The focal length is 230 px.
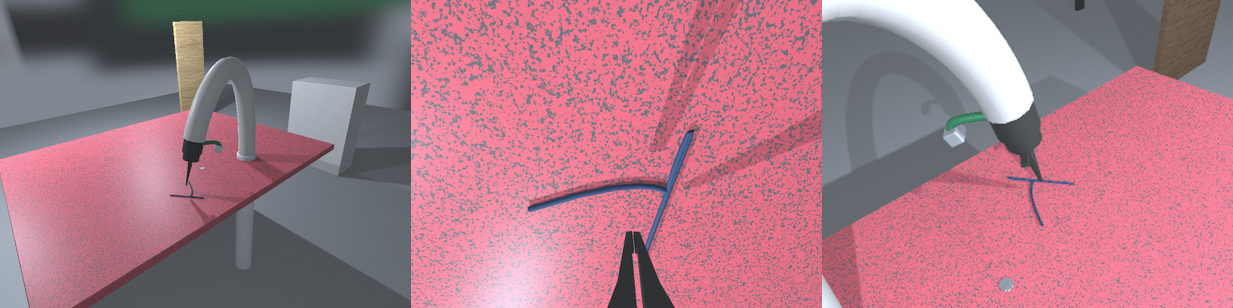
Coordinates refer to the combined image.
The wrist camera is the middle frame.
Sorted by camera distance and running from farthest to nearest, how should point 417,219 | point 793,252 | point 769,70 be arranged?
point 793,252 → point 417,219 → point 769,70

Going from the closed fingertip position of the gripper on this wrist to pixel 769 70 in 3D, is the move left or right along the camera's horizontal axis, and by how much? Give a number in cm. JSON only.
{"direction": "right", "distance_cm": 8.9}

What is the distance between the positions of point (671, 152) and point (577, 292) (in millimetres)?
166

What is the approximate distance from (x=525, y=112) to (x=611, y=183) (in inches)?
3.06

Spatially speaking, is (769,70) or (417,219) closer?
(769,70)

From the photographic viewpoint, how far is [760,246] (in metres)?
0.222

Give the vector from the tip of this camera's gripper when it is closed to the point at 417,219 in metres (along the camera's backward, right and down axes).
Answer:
(-0.015, -0.160, -0.005)

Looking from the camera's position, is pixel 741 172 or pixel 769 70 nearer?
pixel 769 70

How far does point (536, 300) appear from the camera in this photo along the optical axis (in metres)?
0.224

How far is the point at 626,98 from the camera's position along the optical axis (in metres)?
0.150

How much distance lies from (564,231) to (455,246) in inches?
3.46

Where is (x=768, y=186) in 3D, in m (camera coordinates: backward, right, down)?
(-0.192, 0.127, 0.027)

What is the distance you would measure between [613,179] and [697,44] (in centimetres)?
10.6

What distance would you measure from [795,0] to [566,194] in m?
0.191

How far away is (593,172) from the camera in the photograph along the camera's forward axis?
0.558ft

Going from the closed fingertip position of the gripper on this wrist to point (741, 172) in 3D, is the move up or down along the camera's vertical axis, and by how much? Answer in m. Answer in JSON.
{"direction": "up", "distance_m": 0.040}

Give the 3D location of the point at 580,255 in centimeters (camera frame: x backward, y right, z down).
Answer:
(-20.4, -3.2, 8.9)

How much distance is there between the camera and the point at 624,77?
0.144m

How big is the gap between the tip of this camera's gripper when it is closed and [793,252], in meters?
0.186

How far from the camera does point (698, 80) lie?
14.9 cm

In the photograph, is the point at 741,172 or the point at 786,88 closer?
the point at 786,88

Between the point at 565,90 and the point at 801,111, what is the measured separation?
6.51 inches

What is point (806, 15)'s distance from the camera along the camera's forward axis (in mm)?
139

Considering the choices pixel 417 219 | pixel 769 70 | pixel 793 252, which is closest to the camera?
pixel 769 70

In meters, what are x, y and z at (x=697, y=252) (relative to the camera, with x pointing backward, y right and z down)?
(-0.217, 0.076, 0.093)

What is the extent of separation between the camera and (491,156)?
157mm

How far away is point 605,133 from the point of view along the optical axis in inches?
6.23
